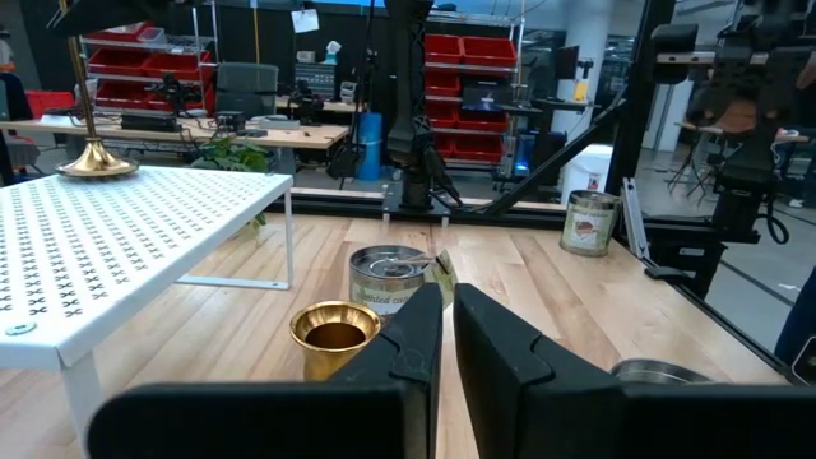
Prompt: tcp to the gold holder located at x=97, y=163 along the approach axis, how far
Measure in meters. Answer in JSON.
Response: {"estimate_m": 0.294}

Prompt: If I wanted my jaws lined up with the gold holder located at x=97, y=163, how far would I slide sideways, in meters? Answer in JSON. Use signs: + is right.
Response: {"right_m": -0.313}

